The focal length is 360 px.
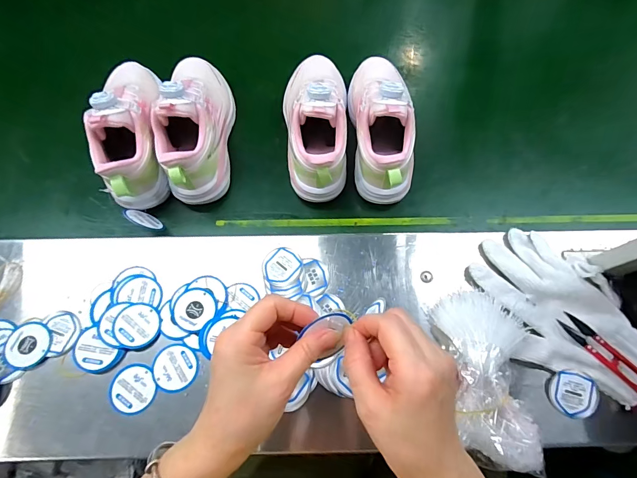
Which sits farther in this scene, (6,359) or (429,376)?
(6,359)

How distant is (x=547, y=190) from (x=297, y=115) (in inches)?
14.09

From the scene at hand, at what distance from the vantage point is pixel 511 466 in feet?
1.066

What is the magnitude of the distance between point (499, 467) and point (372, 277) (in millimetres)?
220

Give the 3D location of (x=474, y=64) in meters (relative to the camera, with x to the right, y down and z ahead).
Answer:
(0.257, -0.286, 0.585)

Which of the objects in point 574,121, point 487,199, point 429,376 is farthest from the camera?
point 574,121

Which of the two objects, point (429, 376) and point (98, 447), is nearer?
point (429, 376)

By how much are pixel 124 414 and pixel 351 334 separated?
0.275m

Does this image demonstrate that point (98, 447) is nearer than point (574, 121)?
Yes

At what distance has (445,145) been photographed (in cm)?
52.7

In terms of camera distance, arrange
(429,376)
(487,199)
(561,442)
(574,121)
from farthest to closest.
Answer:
(574,121) → (487,199) → (561,442) → (429,376)

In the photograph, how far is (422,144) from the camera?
0.527 meters

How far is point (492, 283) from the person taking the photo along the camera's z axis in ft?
1.342

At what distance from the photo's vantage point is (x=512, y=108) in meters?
0.544

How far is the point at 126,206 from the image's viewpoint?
45.7 cm

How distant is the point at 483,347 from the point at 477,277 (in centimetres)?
8.7

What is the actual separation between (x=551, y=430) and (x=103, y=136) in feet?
1.975

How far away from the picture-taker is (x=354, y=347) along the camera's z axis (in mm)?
260

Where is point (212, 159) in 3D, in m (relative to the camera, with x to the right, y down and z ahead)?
(-0.131, -0.099, 0.453)

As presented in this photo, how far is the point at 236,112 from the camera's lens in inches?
21.02

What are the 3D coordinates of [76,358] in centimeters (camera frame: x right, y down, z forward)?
(-25.8, 12.8, 39.5)

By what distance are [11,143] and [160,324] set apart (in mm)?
379

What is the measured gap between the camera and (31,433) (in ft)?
1.240
